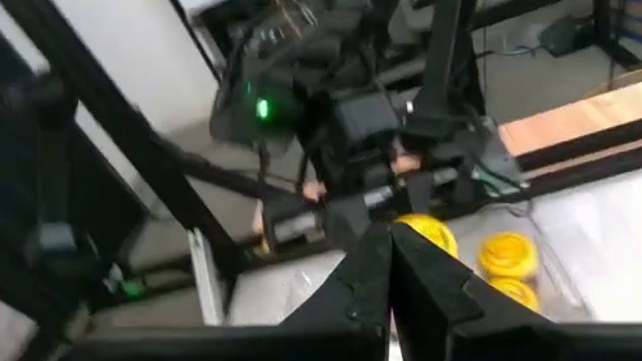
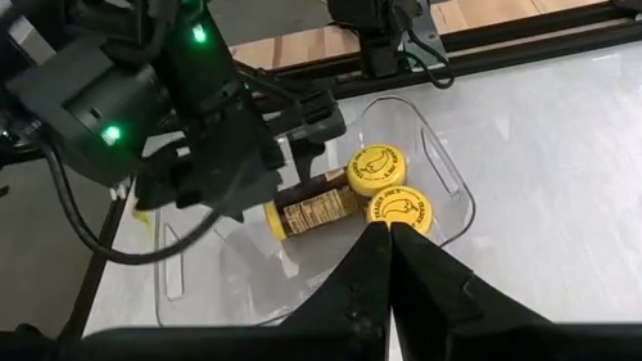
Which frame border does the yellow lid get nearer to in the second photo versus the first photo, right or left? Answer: left
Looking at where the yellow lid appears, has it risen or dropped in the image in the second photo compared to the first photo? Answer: risen
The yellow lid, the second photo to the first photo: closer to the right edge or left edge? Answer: right edge
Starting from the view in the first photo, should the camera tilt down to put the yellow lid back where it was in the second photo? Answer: yes
